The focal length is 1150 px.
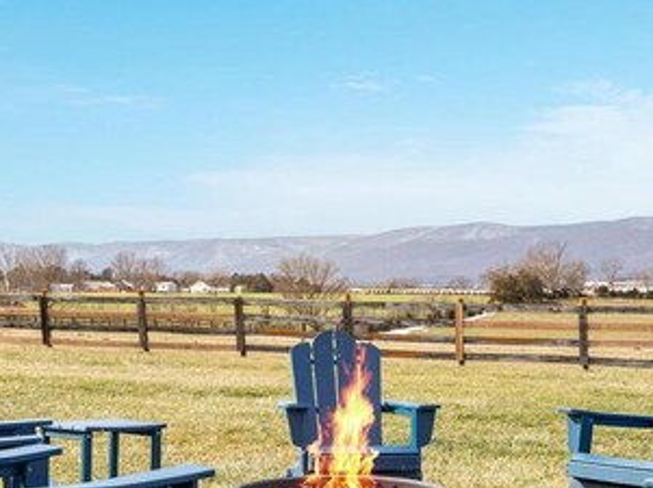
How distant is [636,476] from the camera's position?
211 inches

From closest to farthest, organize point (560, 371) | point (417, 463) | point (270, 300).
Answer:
point (417, 463) < point (560, 371) < point (270, 300)

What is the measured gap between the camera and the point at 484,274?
97.3 feet

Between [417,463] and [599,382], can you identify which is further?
[599,382]

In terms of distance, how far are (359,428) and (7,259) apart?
4234cm

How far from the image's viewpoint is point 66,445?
338 inches

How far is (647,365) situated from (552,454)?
8.35 meters

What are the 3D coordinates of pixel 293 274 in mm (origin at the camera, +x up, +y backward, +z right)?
(-917, -34286, -960)

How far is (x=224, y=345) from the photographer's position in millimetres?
18954

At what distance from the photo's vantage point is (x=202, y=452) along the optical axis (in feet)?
27.6

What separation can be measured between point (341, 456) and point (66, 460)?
357 cm

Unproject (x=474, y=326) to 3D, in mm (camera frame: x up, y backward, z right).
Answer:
(-1341, -18584, 2392)

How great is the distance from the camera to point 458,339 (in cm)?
1732

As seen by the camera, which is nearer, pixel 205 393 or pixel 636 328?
pixel 205 393

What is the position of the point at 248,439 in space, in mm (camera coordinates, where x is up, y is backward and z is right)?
(-1533, -9001, -611)

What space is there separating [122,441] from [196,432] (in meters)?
0.64

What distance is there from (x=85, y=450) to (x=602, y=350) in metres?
14.8

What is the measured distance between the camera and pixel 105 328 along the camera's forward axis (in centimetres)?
2056

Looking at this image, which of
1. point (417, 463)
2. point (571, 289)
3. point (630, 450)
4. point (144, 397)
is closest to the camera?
point (417, 463)

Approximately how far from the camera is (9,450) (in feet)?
15.4

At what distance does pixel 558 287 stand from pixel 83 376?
15747mm

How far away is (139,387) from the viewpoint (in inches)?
513
